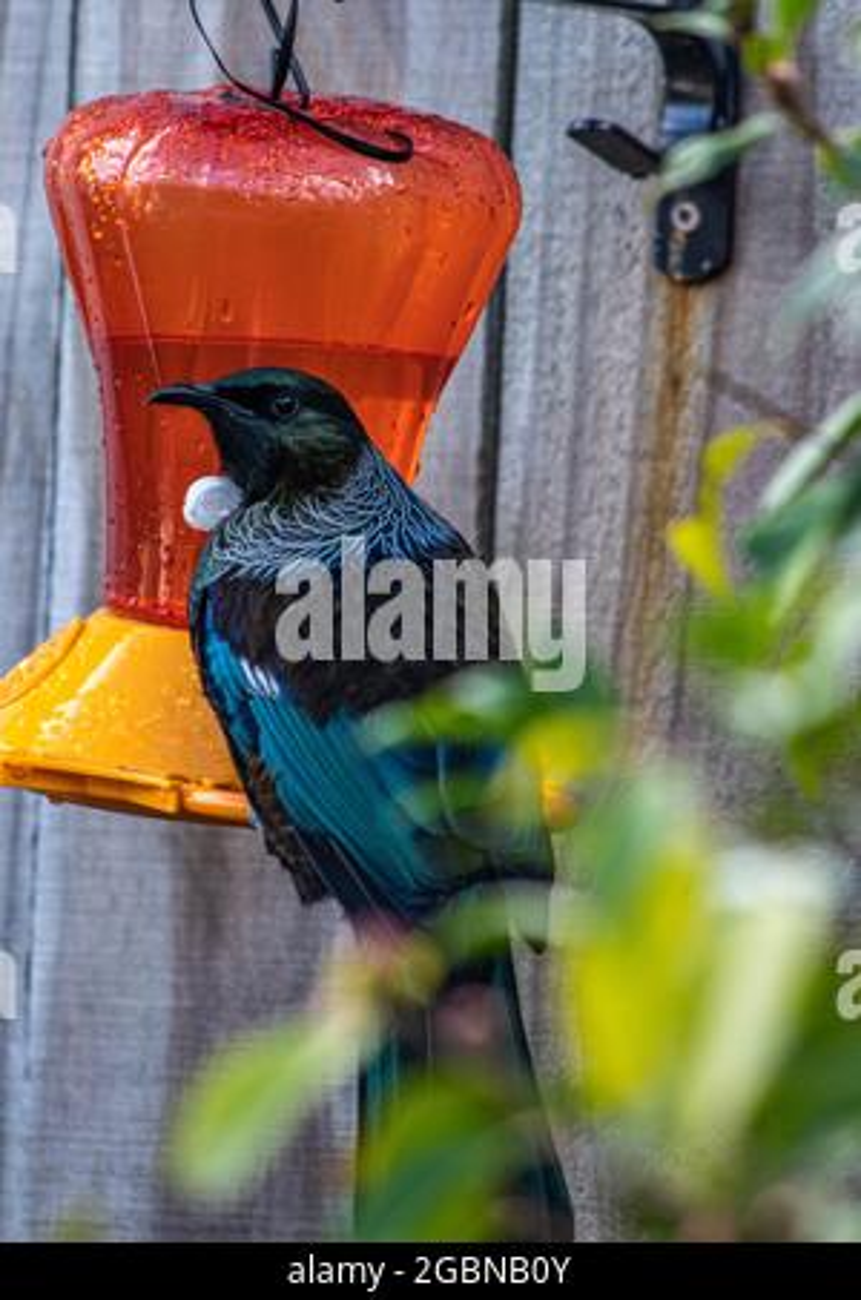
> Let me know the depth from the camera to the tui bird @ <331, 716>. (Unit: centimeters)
About 113.1 centimeters.
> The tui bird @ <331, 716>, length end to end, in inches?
Looks like 10.6 inches.
